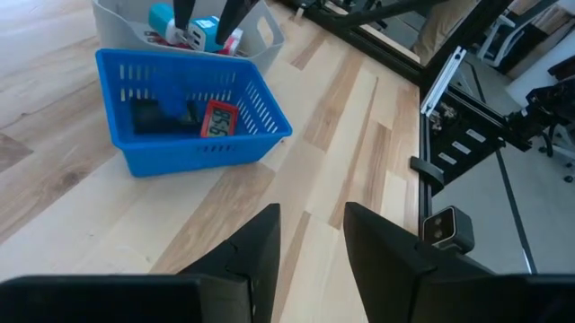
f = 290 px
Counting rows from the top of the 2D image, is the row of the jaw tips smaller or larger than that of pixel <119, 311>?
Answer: smaller
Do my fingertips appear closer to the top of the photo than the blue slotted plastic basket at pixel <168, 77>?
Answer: no
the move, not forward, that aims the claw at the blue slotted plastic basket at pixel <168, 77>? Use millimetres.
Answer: 133 millimetres left, 38 millimetres up
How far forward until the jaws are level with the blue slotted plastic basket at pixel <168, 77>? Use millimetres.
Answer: 207 millimetres
